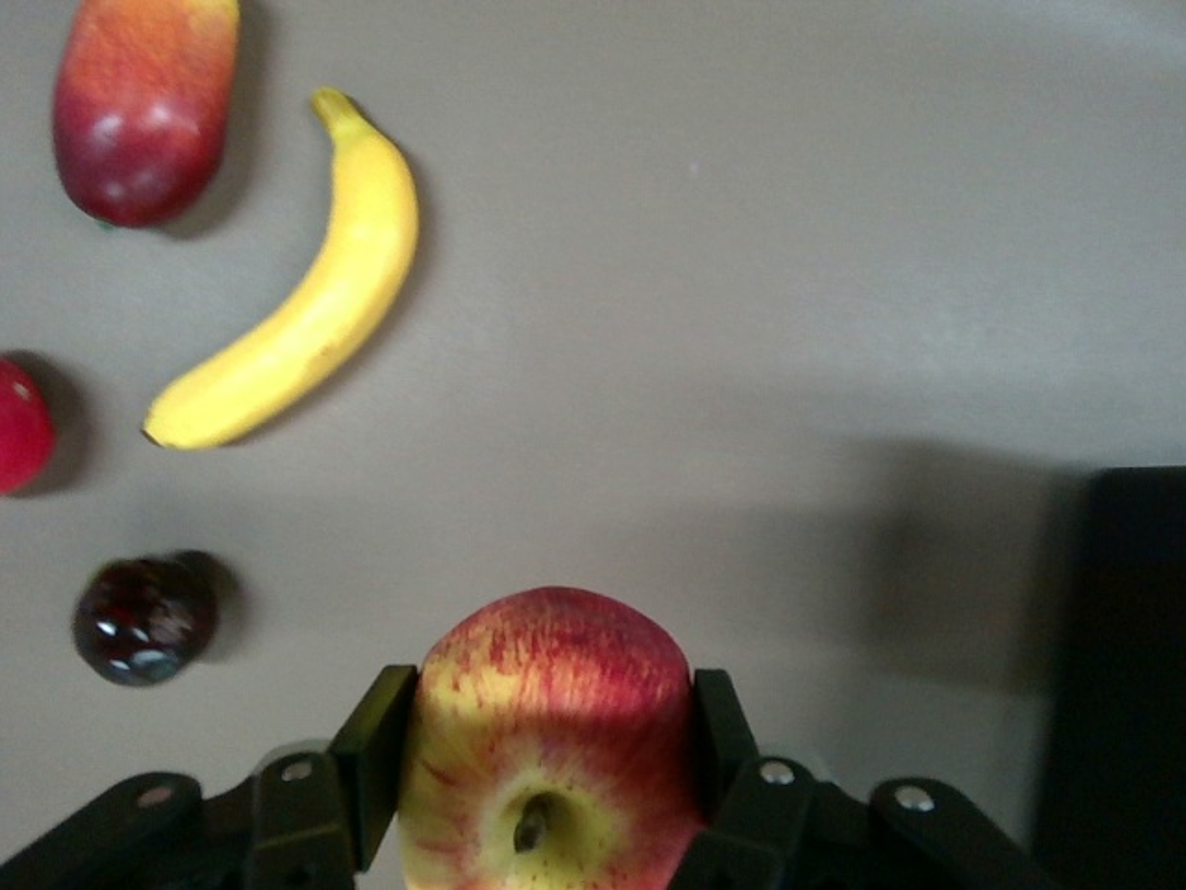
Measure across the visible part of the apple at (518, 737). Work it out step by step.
Actual size: about 5.6 cm
Edge pixels: (406, 737), (692, 737)
Size in the image = 692 - 406 = 286 px
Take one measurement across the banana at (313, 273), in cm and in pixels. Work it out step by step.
Actual size: about 16.3 cm
Edge pixels: (226, 441), (384, 137)
Size in the image = sqrt((384 - 226)^2 + (441 - 137)^2) = 343 px
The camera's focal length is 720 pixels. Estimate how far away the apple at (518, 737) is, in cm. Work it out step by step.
Distance = focal length * actual size / size in the image = 720 * 5.6 / 286 = 14.1 cm
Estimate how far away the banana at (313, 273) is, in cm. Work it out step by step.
Distance = focal length * actual size / size in the image = 720 * 16.3 / 343 = 34.2 cm
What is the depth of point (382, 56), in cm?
34.8
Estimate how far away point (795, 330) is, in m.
0.37
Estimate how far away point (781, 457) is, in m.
0.38
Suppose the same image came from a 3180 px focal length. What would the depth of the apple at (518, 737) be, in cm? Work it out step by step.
Distance = focal length * actual size / size in the image = 3180 * 5.6 / 286 = 62.3 cm
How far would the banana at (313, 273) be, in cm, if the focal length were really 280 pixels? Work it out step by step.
Distance = focal length * actual size / size in the image = 280 * 16.3 / 343 = 13.3 cm
